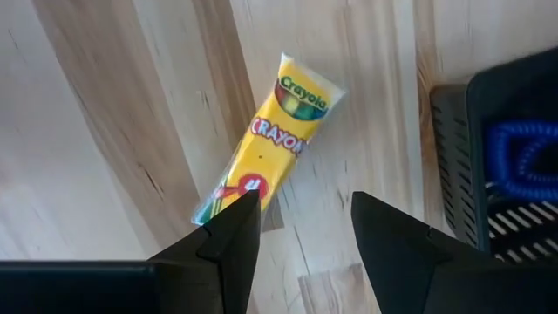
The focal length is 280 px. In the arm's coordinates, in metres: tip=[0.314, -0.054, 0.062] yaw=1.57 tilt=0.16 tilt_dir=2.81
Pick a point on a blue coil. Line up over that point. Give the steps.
Blue coil: pixel (519, 153)
Where the gripper would land: (293, 173)
Offset right in the picture ~ 0.127 m
Offset up in the picture ~ 0.012 m
Picture right, in the arm's axes = (cos(yaw), sin(yaw)) = (cos(1.57), sin(1.57)) = (0.001, 1.000)
Picture up, in the arm's axes = (-sin(yaw), cos(yaw)) = (-1.000, 0.001)
Move = offset right * picture right + offset up * picture up = 0.127 * (0.001, 1.000) + 0.012 * (-1.000, 0.001) = (-0.012, 0.127) m
New position = tip + move = (0.314, -0.054) + (-0.012, 0.127) = (0.302, 0.073) m
Distance to move = sqrt((-0.012)**2 + 0.127**2) = 0.128 m
Lined up before moving (within 0.02 m)? 0.128 >= 0.02, so no
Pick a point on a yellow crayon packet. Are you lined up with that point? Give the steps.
Yellow crayon packet: pixel (268, 139)
Where the gripper would land: (293, 173)
Offset right in the picture ~ -0.014 m
Offset up in the picture ~ 0.024 m
Picture right, in the arm's axes = (cos(yaw), sin(yaw)) = (cos(1.57), sin(1.57)) = (0.001, 1.000)
Picture up, in the arm's axes = (-sin(yaw), cos(yaw)) = (-1.000, 0.001)
Move = offset right * picture right + offset up * picture up = -0.014 * (0.001, 1.000) + 0.024 * (-1.000, 0.001) = (-0.024, -0.014) m
New position = tip + move = (0.314, -0.054) + (-0.024, -0.014) = (0.290, -0.068) m
Distance to move = sqrt((-0.024)**2 + (-0.014)**2) = 0.028 m
Lined up (within 0.02 m)? 0.028 >= 0.02, so no
